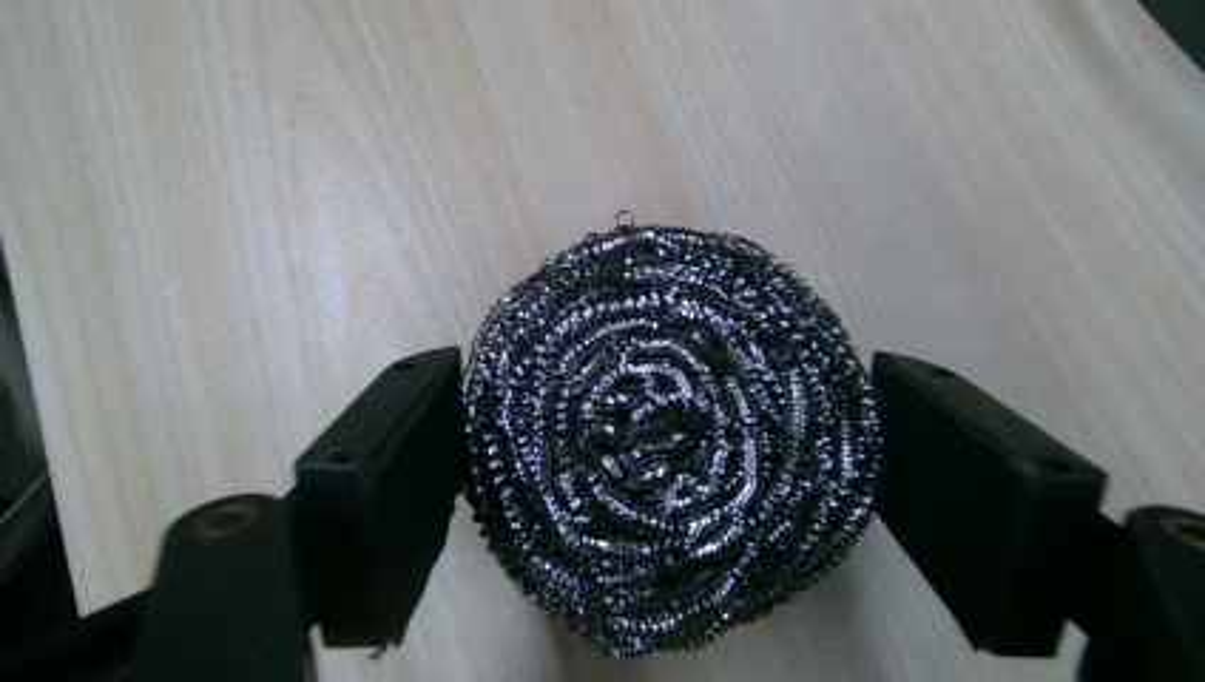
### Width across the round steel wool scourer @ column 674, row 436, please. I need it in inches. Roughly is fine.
Approximately 2 inches.

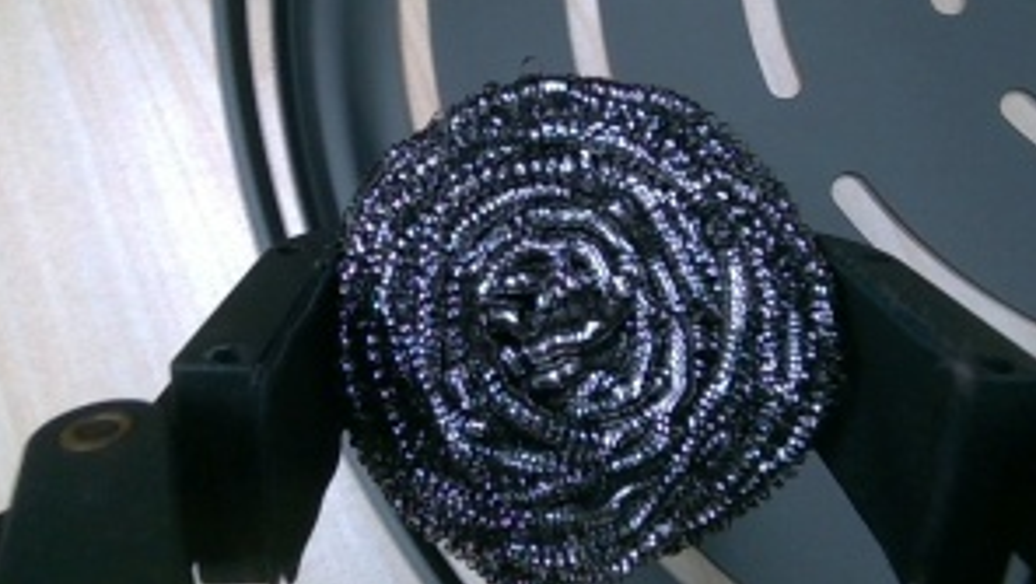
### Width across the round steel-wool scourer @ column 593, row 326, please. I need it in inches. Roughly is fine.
Approximately 2 inches.

